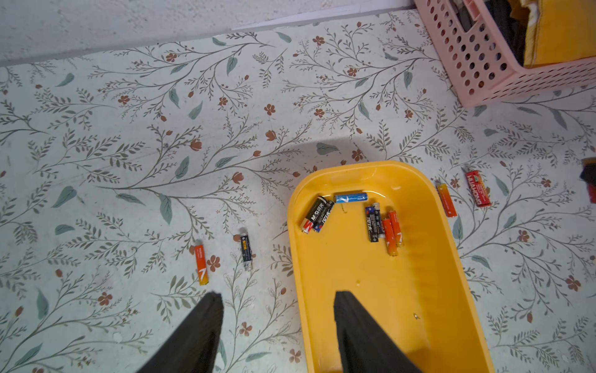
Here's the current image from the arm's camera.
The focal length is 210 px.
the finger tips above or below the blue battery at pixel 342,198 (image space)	below
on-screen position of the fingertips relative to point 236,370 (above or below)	above
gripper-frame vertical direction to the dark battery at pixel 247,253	down
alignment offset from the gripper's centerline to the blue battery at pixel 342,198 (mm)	76 to the right, 49 down
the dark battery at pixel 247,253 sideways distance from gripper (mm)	44 to the left
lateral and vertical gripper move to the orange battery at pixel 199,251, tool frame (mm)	100 to the left, 91 down
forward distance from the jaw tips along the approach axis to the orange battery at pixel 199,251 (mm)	126
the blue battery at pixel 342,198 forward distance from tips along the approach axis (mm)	170
